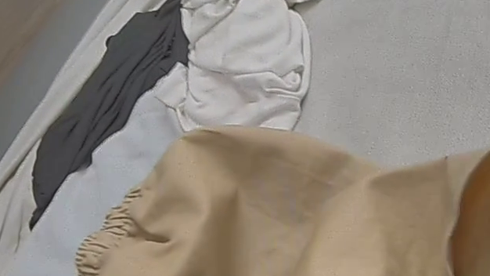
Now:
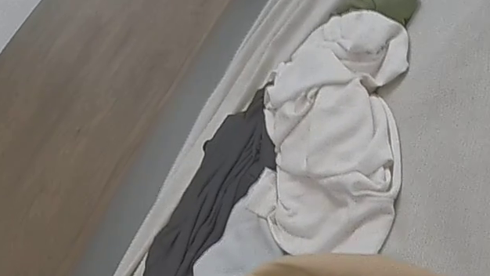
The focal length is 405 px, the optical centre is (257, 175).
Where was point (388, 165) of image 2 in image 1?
[299, 69]
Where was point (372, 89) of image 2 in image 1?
[291, 4]
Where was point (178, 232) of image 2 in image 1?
[76, 121]
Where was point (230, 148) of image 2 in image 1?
[138, 43]
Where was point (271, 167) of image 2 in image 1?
[183, 62]
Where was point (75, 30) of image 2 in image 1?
out of view
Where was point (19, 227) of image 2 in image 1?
out of view
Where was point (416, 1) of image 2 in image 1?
out of view
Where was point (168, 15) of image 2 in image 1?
out of view
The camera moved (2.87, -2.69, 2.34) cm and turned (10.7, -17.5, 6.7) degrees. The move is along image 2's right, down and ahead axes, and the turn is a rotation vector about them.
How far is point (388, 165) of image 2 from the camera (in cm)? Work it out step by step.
Same point in image 1: (299, 69)
Lens distortion: small
Without the rotation = (299, 69) rotated by (-10.7, 17.5, -6.7) degrees = (419, 130)
Parallax in y = 130 - 165 = -35 px
Pixels from centre = 130 - 175 = -45 px
Depth = (focal length × move down - pixels from centre × move ahead) / parallax = (405 × (-2.69) - (-45) × 2.34) / (-35) = (-1089.45 - (-105.3)) / (-35) = -984.15 / (-35) = 28.1 cm
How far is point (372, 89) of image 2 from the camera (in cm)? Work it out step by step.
Same point in image 1: (291, 4)
Lens distortion: too large to triangulate
Estimated depth ≈ 34.2 cm
